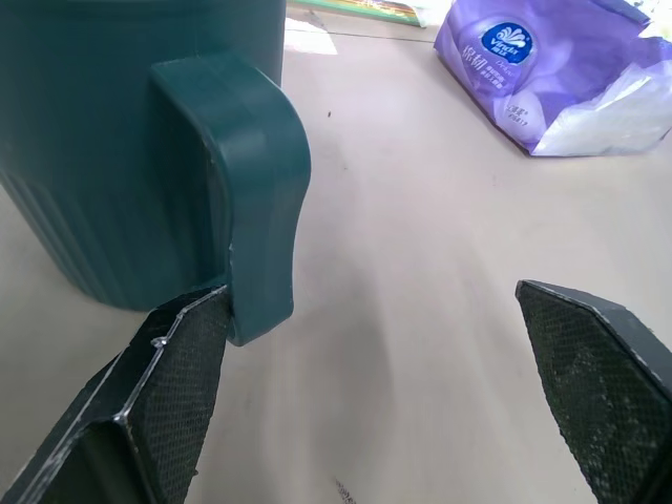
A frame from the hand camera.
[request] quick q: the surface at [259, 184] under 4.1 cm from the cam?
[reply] no
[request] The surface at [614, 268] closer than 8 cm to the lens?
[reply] no
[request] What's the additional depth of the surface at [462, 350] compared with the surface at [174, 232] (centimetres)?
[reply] 3.6
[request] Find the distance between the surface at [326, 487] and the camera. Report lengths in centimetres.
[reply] 10.5
